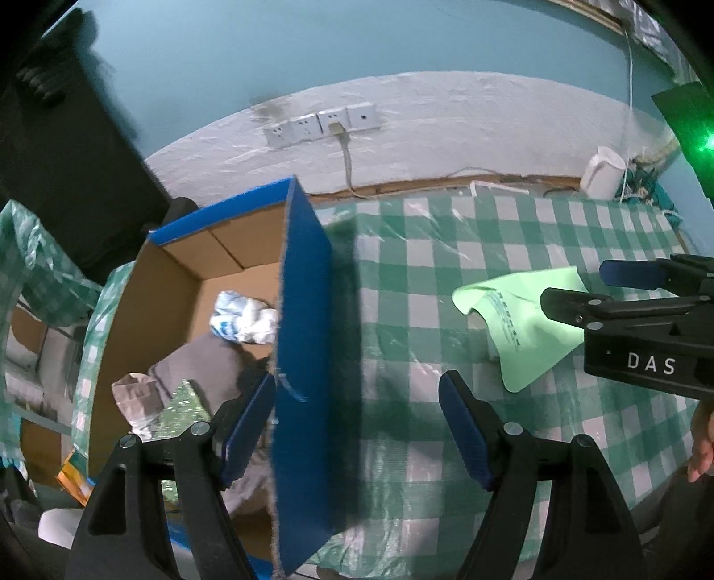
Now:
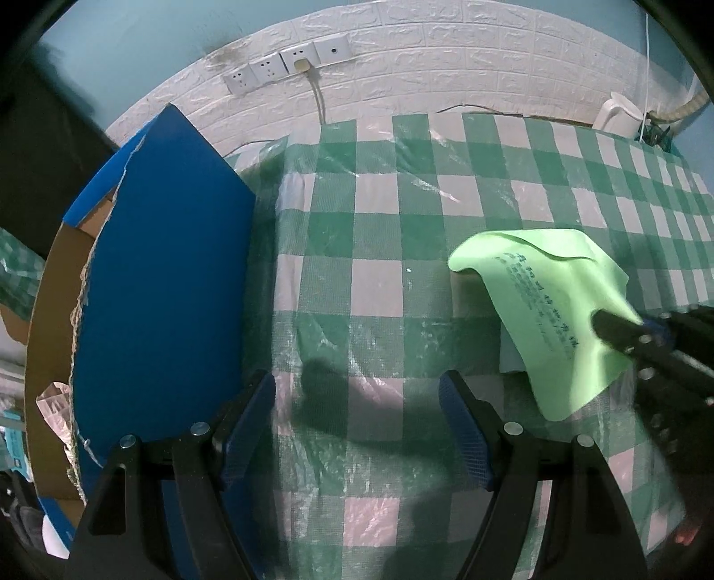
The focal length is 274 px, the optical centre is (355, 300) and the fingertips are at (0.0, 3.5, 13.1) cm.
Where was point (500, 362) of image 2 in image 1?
[489, 355]
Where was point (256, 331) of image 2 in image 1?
[343, 337]
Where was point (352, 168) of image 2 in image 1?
[403, 235]
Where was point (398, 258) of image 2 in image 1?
[434, 294]
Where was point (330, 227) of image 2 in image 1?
[392, 273]
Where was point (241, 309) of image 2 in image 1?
[329, 324]
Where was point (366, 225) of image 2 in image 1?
[414, 273]
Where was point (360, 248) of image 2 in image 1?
[412, 287]
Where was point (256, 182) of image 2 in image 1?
[331, 237]
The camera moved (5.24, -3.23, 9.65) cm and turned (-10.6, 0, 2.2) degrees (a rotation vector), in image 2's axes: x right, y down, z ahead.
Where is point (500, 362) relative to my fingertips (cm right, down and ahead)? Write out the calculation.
Match in image 1: (489, 355)
Lens distortion: significant, but it mostly cancels in the depth
With the camera's turn undone = (489, 355) rotated by (10.6, 0, -2.2) degrees = (488, 299)
Shift in y = 299 − 362 = -63 px
Pixels from centre = 299 − 300 = -1 px
Depth = (focal length × move down − pixels from centre × move ahead) / shift = (274 × (-3.23) − (-1) × 9.65) / (-63) = (-885.02 − (-9.65)) / (-63) = -875.37 / (-63) = 13.9 cm
Right of the camera ≈ 8.3 cm
Down from the camera ≈ 3.6 cm
Offset = (right, down, depth) − fingertips = (8.3, 3.6, 13.9) − (0.0, 3.5, 13.1) = (8.3, 0.1, 0.8) cm
Between the fingers? no
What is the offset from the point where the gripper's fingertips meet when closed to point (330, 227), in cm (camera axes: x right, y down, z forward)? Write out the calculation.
Match in image 1: (392, 273)
Lens distortion: small
With the camera's turn undone = (392, 273) rotated by (10.6, 0, -2.2) degrees = (391, 219)
Shift in x = 391 − 330 = 61 px
Pixels from centre = 391 − 355 = 36 px
Depth = (focal length × move right − pixels from centre × move ahead) / shift = (274 × 5.24 − 36 × 9.65) / 61 = (1435.76 − 347.4) / 61 = 1088.36 / 61 = 17.8 cm
Right of the camera = (x − centre x) × depth / focal length = (330 − 355) × 17.8 / 274 = -1.6 cm
Down from the camera = (y − centre y) × depth / focal length = (227 − 300) × 17.8 / 274 = -4.7 cm
Offset = (right, down, depth) − fingertips = (-1.6, -4.7, 17.8) − (0.0, 3.5, 13.1) = (-1.6, -8.2, 4.7) cm
Between the fingers? no
